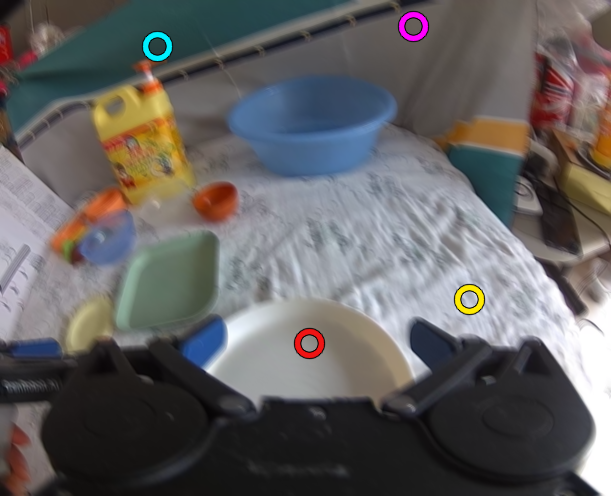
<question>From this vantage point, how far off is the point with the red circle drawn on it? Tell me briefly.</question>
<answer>23.8 cm, roughly.</answer>
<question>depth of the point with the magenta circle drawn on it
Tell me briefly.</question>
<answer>Close to 38.6 cm.</answer>
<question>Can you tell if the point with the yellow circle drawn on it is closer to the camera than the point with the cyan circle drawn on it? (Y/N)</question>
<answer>Y</answer>
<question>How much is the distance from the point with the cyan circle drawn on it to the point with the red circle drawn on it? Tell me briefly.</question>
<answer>Just about 61.9 cm.</answer>
